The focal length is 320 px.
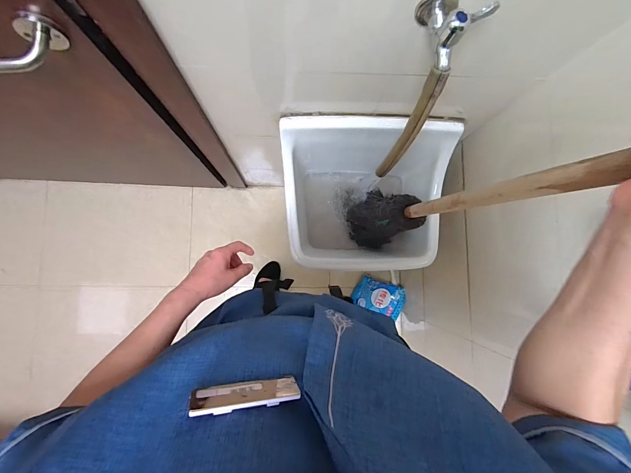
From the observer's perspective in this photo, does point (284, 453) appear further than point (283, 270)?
No

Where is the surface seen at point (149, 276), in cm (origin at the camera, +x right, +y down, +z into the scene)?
(-73.3, 17.6, 139.5)

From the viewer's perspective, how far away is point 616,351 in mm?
243

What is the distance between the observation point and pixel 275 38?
1046 millimetres

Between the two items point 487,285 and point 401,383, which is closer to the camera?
point 401,383

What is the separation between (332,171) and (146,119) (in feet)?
2.353

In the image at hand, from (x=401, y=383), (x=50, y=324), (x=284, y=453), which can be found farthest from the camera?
(x=50, y=324)

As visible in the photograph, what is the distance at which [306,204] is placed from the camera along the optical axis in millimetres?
986

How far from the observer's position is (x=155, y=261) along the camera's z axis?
1387mm

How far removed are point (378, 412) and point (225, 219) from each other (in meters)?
1.202

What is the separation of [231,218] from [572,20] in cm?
115.8

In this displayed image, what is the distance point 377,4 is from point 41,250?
150.8cm

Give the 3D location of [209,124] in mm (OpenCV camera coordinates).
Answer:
(-260, -274, 773)

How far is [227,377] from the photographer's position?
22.3 centimetres

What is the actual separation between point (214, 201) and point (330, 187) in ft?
1.809

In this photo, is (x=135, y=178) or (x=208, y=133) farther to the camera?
(x=135, y=178)

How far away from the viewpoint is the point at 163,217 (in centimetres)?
138.0

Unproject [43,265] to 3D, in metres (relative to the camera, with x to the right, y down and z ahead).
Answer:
(-1.064, 0.115, 1.234)

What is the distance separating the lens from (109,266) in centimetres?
136.3

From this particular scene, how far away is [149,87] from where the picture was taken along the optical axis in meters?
0.596

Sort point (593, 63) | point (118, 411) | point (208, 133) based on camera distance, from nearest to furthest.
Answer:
1. point (118, 411)
2. point (593, 63)
3. point (208, 133)

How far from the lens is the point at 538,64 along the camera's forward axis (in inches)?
23.85

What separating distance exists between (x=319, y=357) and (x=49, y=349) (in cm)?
151.6
